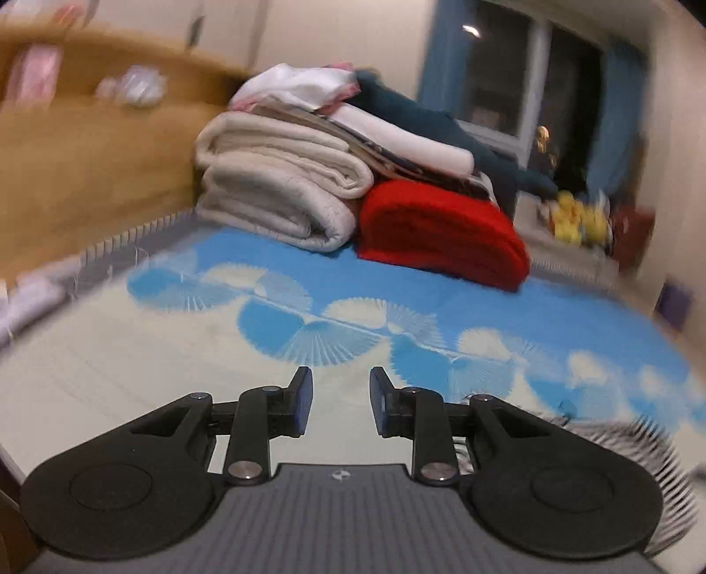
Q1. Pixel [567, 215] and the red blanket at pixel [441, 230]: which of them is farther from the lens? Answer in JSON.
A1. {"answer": "pixel [567, 215]"}

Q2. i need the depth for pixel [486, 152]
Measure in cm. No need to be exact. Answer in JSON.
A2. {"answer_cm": 102}

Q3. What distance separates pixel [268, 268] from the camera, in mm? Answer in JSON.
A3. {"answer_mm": 820}

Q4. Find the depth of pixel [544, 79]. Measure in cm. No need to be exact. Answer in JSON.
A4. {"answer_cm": 166}

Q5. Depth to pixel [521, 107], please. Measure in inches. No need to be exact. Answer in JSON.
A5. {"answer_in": 71}

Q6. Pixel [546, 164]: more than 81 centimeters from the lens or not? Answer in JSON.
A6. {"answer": true}

